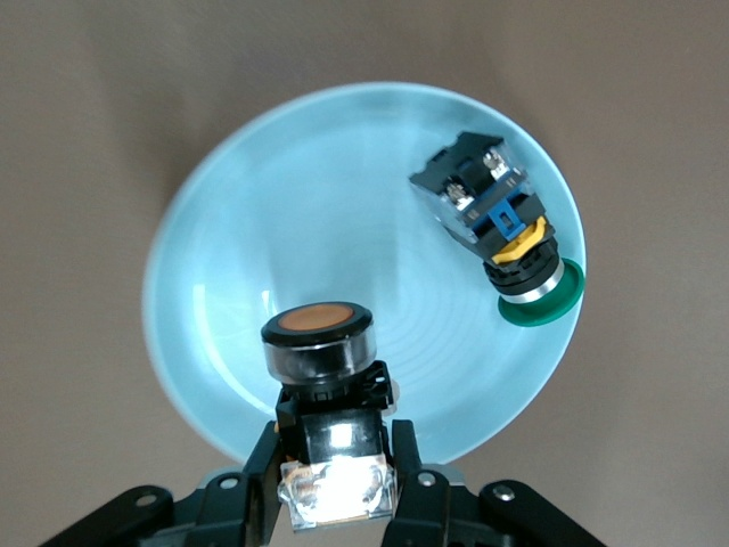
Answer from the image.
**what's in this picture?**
a black gripper holds a push-button switch over a light blue round dish, with another push-button switch lying in the dish, all on a brownish surface.

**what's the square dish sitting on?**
the dish is round, and it's on a plain brownish surface

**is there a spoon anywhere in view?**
no, there's no spoon

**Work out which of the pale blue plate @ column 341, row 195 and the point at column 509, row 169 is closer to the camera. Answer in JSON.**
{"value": "point at column 509, row 169"}

